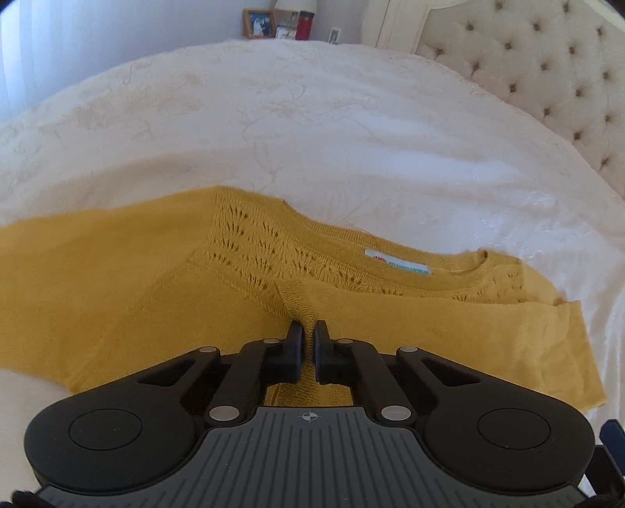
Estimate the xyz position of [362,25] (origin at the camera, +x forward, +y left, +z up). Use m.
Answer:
(0.945, -0.225, 1.022)

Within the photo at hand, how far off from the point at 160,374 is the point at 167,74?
466 millimetres

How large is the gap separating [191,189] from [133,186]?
5.9 centimetres

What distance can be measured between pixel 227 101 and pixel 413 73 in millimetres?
570

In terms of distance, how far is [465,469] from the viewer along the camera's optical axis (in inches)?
1.55

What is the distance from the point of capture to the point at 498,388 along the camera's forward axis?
0.204 ft

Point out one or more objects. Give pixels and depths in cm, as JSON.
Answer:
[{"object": "small sweater", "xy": [129, 296], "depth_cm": 15.6}, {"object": "white bedspread", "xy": [312, 136], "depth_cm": 31.1}]

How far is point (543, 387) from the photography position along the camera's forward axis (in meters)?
0.17

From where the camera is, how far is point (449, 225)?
26.4cm

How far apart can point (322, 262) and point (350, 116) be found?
262 millimetres

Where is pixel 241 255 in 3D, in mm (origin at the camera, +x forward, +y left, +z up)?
(190, 46, 4)

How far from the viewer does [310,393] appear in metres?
0.14

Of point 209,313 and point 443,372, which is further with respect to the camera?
point 209,313

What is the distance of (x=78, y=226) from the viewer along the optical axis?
0.17 meters

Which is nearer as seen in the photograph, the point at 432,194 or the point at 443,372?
the point at 443,372

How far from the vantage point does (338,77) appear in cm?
46.7

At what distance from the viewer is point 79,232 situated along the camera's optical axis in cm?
17.3

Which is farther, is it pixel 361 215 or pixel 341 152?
pixel 341 152
